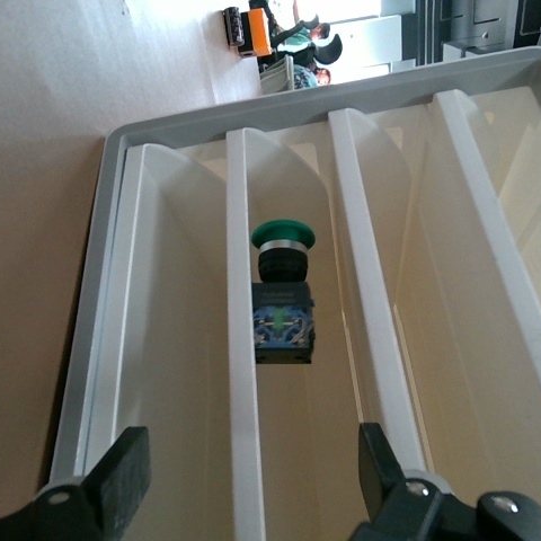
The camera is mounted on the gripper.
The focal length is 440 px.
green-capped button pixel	[282, 287]
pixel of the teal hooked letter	Not visible
